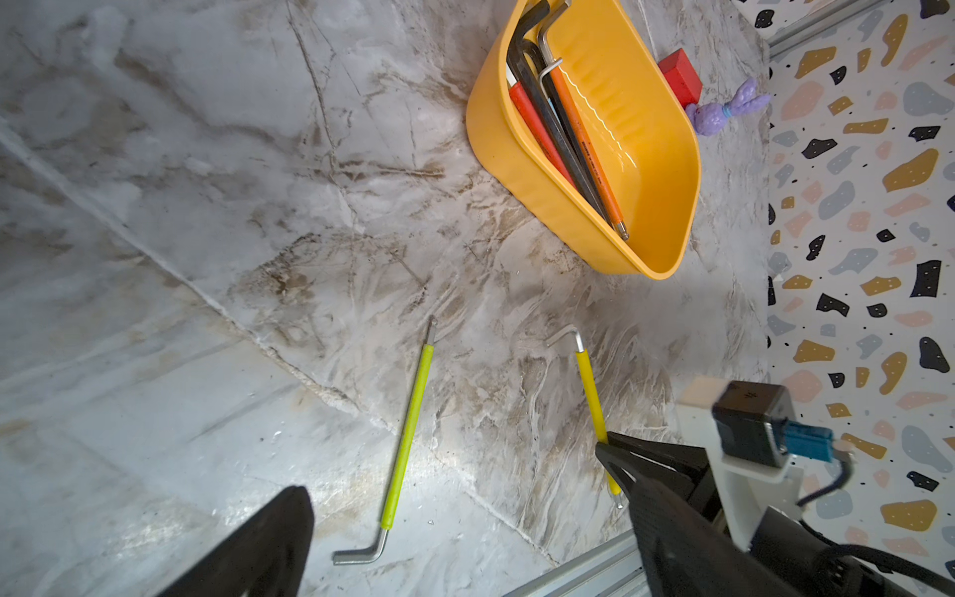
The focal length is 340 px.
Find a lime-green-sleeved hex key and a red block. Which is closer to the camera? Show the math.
Lime-green-sleeved hex key: at (353, 556), depth ≈ 22.3 cm
Red block: at (681, 75), depth ≈ 39.1 cm
Compare the depths: 22.3 < 39.1
Closer to the camera: lime-green-sleeved hex key
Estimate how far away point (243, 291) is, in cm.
19.2
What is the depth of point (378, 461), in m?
0.23
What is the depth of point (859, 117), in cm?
55.3
